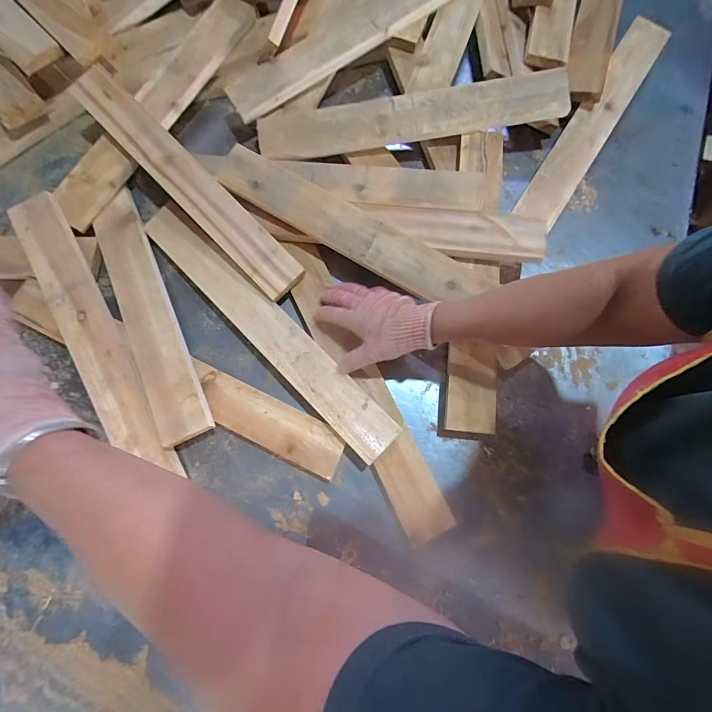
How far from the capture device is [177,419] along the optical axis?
502mm

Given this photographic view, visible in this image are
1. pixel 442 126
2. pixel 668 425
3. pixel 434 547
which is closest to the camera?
pixel 668 425

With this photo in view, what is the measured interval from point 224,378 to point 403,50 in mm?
666

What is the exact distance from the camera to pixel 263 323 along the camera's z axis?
552 millimetres

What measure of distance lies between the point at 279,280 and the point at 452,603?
1.702 ft

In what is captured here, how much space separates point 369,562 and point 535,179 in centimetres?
65.7

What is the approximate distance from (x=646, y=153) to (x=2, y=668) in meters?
1.27

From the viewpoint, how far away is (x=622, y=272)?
1.141 ft

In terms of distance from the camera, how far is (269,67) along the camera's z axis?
0.65 metres

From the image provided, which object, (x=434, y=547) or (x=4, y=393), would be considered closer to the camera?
(x=4, y=393)

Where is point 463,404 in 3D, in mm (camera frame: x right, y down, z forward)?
(154, 69, 522)

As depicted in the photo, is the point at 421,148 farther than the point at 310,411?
Yes

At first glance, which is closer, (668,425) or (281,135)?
(668,425)

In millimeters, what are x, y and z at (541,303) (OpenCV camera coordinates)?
(200, -56, 394)

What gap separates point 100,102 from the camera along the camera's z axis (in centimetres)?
60.4

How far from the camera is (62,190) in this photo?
0.59 meters

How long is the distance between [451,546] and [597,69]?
2.692 ft

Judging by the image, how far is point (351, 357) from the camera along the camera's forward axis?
50.1 cm

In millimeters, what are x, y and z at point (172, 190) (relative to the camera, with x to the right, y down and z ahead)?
(-293, -265, 581)

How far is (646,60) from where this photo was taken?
0.66 meters

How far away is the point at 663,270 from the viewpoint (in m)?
0.31

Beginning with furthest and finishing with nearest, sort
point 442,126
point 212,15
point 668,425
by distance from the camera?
point 212,15
point 442,126
point 668,425

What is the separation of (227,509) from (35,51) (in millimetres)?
850
